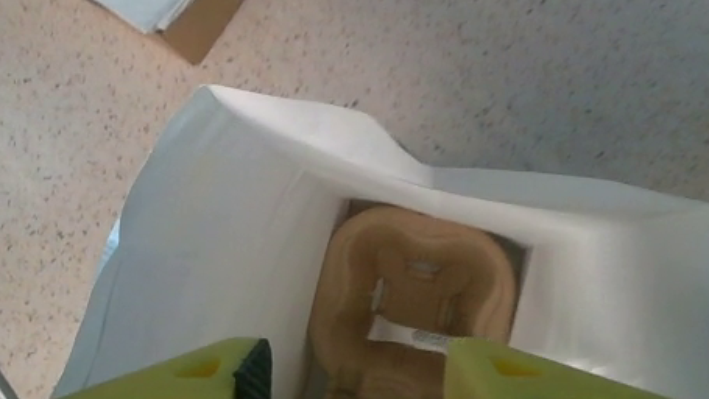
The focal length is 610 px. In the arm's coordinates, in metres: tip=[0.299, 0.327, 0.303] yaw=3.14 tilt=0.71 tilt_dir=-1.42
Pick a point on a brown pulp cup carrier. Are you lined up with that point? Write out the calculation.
Brown pulp cup carrier: at (407, 267)
Spot straight below the gripper: (415, 311)
Gap right in the picture ≈ -0.004 m
Gap up in the picture ≈ 0.026 m
Picture right, in the arm's axes = (cos(yaw), sin(yaw)) = (cos(3.14), sin(3.14)) = (-1.000, 0.002)
Picture up, in the arm's axes = (-sin(yaw), cos(yaw)) = (-0.002, -1.000)
Move = gap right * picture right + gap up * picture up = -0.004 * (-1.000, 0.002) + 0.026 * (-0.002, -1.000) = (0.004, -0.026) m
Goal = tip + move = (0.299, 0.327) + (0.004, -0.026) = (0.303, 0.301) m
Distance to move = sqrt(0.004^2 + (-0.026)^2) = 0.026 m
Lined up (within 0.02 m)? 0.026 >= 0.02, so no
